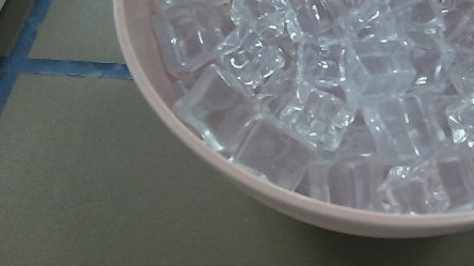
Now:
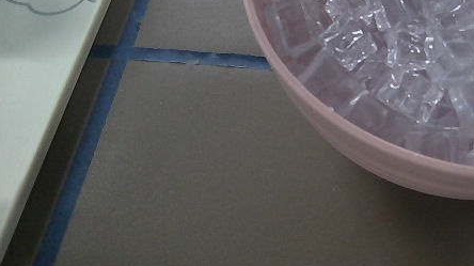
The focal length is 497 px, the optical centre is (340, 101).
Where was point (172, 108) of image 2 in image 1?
[66, 128]
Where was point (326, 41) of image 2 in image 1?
[223, 55]
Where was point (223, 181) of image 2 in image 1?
[120, 212]
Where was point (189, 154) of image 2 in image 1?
[82, 181]
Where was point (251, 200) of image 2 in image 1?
[151, 233]
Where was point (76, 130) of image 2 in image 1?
out of view
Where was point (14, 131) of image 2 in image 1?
out of view
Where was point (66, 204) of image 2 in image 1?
out of view
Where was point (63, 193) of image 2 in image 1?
out of view
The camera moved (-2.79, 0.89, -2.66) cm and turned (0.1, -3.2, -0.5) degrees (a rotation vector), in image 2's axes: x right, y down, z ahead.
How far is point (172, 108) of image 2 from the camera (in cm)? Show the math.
Same point in image 1: (66, 128)
Lens distortion: small
With the camera's turn undone = (66, 128) rotated by (-0.1, 3.2, 0.5) degrees = (101, 126)
Disparity in x = 101 - 172 = -71 px
Pixels from centre = 101 - 340 = -239 px
Depth = (focal length * move right - pixels from centre * move ahead) / disparity = (497 * (-2.79) - (-239) * (-2.66)) / (-71) = (-1386.63 - 635.74) / (-71) = -2022.37 / (-71) = 28.5 cm
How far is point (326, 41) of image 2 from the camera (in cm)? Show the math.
Same point in image 1: (223, 55)
Lens distortion: small
With the camera's turn undone = (223, 55) rotated by (-0.1, 3.2, 0.5) degrees = (252, 56)
Disparity in x = 252 - 326 = -74 px
Pixels from centre = 252 - 340 = -88 px
Depth = (focal length * move right - pixels from centre * move ahead) / disparity = (497 * (-2.79) - (-88) * (-2.66)) / (-74) = (-1386.63 - 234.08) / (-74) = -1620.71 / (-74) = 21.9 cm
